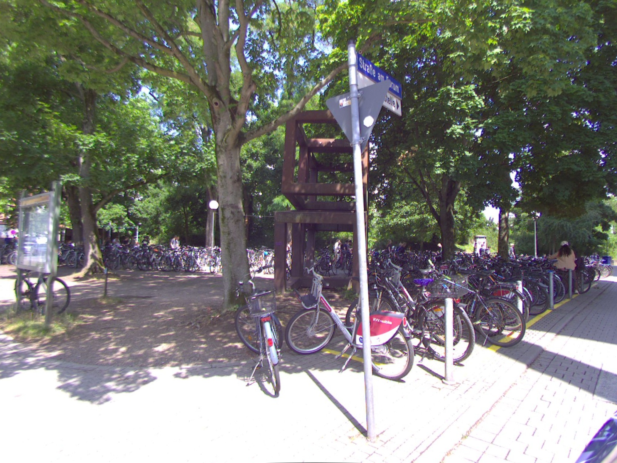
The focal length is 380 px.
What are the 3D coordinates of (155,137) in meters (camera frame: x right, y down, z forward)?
(-5.71, -3.39, 14.39)

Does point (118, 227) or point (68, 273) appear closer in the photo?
point (68, 273)

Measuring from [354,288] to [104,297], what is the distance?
5.77 m

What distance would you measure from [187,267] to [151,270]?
234 cm

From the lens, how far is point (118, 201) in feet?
136

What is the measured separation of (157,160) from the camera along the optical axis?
1202 cm

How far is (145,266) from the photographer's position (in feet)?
61.3

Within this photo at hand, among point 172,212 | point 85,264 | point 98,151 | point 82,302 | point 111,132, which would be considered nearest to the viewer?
point 82,302

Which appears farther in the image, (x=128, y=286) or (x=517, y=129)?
(x=128, y=286)

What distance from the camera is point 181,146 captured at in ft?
41.8

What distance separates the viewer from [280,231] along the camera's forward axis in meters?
9.43

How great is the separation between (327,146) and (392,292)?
472 centimetres

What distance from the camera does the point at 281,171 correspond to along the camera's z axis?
105ft

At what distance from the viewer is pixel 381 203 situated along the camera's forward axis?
17.1 metres

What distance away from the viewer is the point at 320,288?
11.4 m

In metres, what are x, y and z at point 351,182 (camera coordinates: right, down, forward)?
(1.08, -1.19, 9.65)

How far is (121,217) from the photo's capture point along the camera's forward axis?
1594 inches

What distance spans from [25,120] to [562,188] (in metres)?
16.1

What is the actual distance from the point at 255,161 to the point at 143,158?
63.9ft

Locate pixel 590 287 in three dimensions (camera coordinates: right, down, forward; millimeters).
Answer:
(10584, 2008, 14222)

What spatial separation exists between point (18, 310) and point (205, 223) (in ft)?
87.8

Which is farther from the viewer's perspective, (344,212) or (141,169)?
(141,169)

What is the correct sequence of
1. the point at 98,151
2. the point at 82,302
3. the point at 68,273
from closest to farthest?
the point at 82,302, the point at 98,151, the point at 68,273
